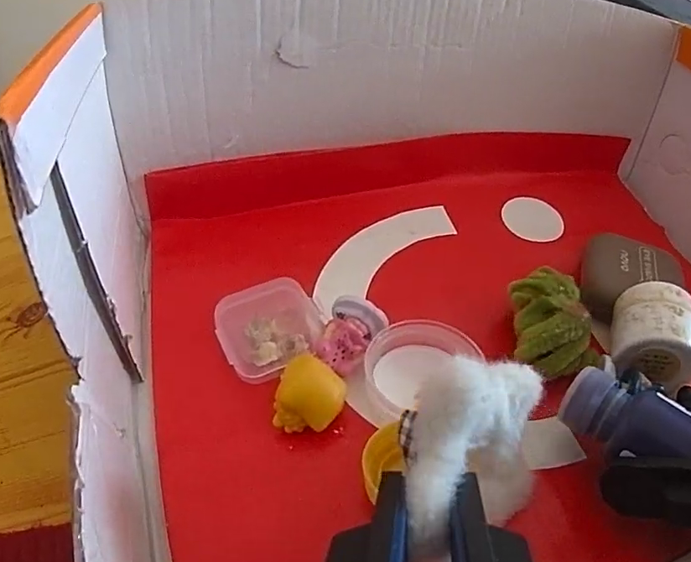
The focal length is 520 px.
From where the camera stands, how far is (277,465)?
148 millimetres

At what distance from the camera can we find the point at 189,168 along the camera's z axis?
0.215 metres

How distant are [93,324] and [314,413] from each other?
0.241 feet

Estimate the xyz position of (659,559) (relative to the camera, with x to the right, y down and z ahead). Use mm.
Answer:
(95, 85, 119)

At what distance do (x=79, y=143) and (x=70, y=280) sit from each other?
0.043m

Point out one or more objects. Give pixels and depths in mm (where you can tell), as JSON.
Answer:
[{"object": "clear square container", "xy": [268, 330]}, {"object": "cardboard box", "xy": [344, 54], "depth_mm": 205}, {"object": "round clear lid", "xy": [415, 368]}, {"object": "purple bottle", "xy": [629, 423], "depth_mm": 127}, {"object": "yellow toy", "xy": [306, 402], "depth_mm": 150}]

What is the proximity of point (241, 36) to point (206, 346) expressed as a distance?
0.121 m

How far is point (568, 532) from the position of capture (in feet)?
0.428

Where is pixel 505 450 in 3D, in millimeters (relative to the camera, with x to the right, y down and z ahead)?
(42, 44, 126)

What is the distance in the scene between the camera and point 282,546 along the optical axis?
0.424ft

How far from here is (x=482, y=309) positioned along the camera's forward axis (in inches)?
7.86

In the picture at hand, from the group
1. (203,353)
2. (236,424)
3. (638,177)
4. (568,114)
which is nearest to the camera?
(236,424)

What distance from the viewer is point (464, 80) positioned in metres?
0.225

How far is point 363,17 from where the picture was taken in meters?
0.196

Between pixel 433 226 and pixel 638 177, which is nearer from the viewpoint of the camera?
pixel 433 226

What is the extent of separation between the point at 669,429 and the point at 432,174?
169 mm

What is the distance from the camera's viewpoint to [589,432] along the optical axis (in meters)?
0.137

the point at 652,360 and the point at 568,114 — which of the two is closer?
the point at 652,360
